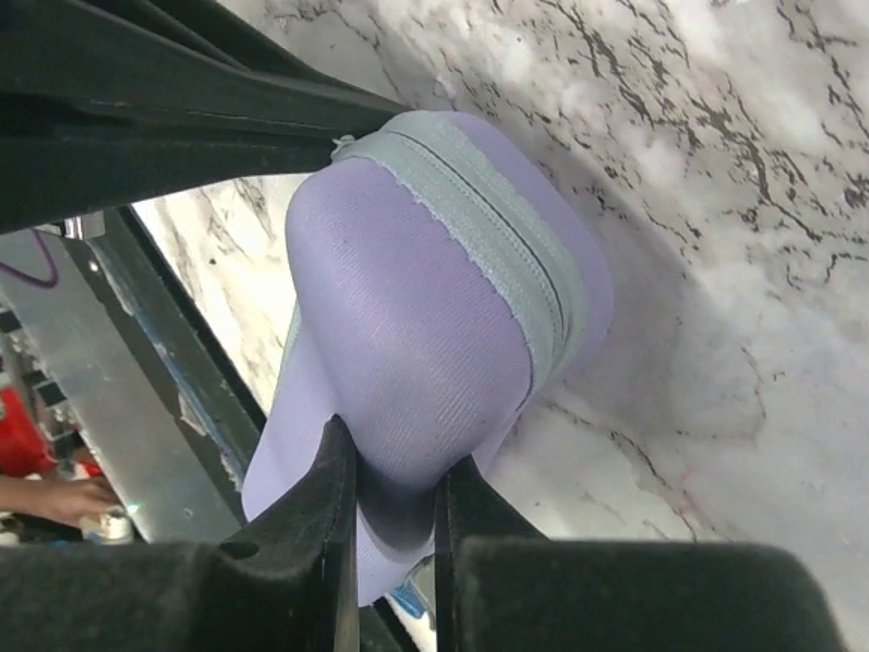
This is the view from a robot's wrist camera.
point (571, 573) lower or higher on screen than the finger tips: Lower.
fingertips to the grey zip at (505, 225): 6.5 centimetres.
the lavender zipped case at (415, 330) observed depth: 10.1 centimetres.
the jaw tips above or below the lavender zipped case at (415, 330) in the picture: Below.
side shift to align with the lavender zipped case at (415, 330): 0.3 centimetres to the right.
